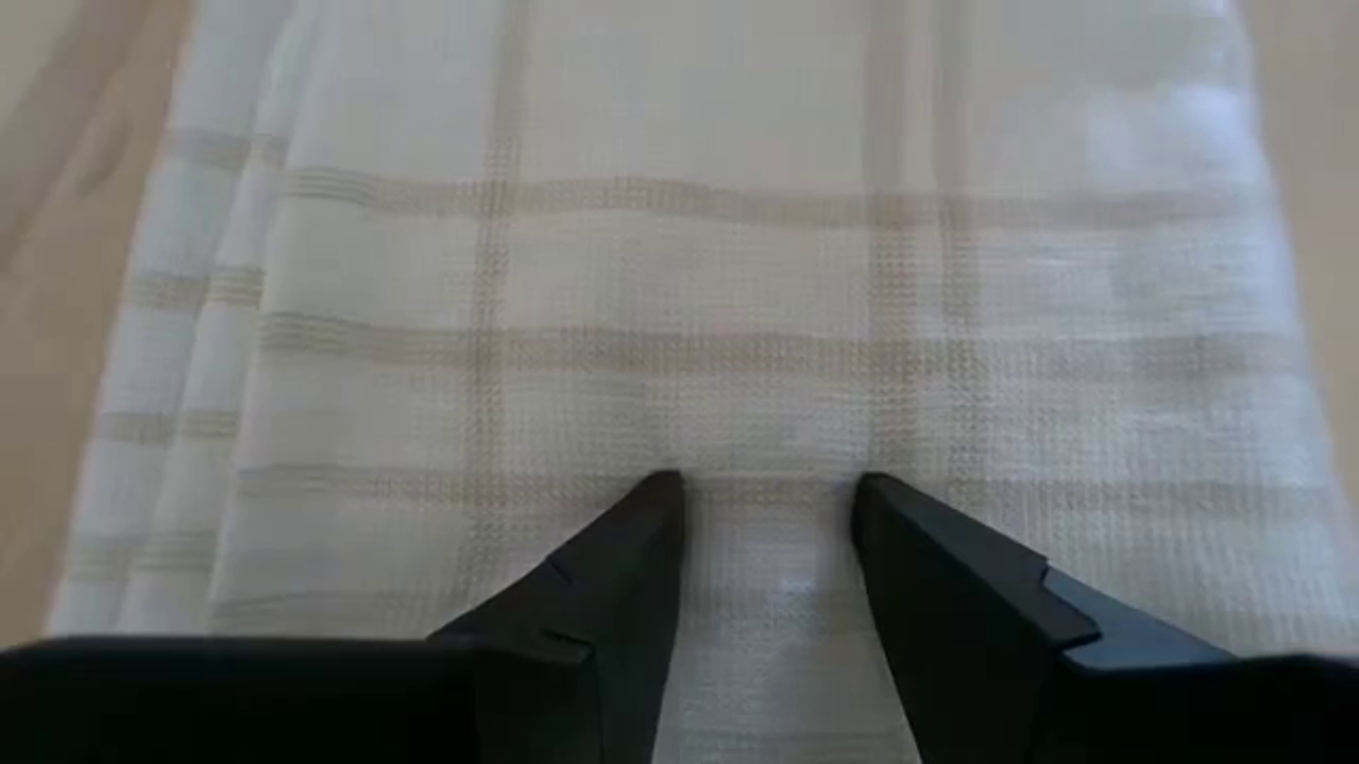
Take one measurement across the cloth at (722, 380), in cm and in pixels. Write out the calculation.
Real span ~ 18.6 cm
Endpoints: (105, 380), (1311, 380)
Apparent span = 1311 - 105 = 1206 px
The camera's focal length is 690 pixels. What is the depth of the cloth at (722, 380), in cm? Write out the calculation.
Distance from the camera = focal length * real span / apparent span = 690 * 18.6 / 1206 = 10.6 cm
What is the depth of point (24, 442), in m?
0.100
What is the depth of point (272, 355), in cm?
10.7
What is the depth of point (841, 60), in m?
0.117
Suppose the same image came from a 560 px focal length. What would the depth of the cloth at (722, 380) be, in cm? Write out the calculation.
Distance from the camera = focal length * real span / apparent span = 560 * 18.6 / 1206 = 8.6 cm
